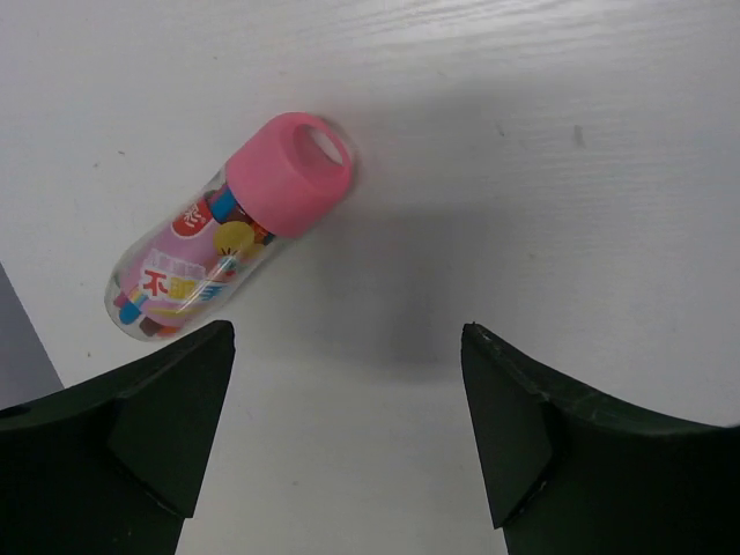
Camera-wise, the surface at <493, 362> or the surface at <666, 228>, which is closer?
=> The surface at <493, 362>
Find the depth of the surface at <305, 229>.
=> Approximately 0.206 m
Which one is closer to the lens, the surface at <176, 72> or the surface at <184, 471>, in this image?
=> The surface at <184, 471>
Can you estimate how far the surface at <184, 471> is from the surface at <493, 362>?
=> Approximately 0.081 m
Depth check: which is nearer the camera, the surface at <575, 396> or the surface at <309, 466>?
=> The surface at <575, 396>
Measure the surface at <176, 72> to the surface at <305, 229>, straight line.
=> Approximately 0.095 m
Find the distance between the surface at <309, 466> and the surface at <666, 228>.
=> Approximately 0.247 m
